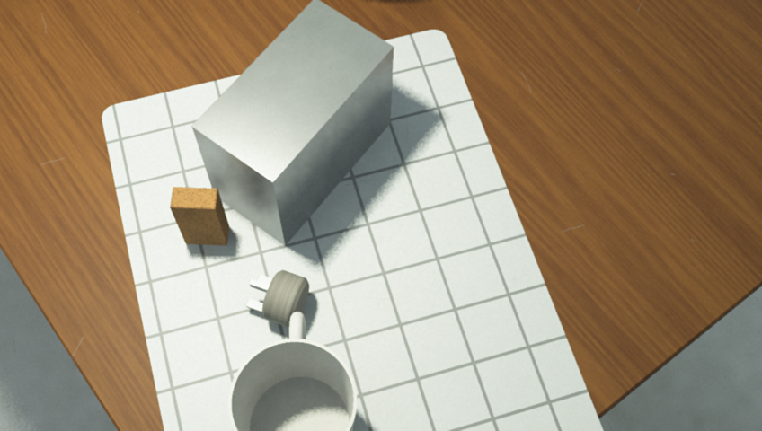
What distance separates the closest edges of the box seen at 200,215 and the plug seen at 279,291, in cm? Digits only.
4.2
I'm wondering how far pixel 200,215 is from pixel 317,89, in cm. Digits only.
13.3
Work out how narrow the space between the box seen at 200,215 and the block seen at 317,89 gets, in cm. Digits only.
1.4
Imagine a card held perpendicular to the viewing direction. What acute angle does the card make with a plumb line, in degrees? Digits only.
65
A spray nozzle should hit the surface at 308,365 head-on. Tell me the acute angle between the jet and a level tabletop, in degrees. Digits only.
3
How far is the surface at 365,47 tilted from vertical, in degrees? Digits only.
90
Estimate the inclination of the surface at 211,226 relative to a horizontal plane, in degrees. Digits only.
90
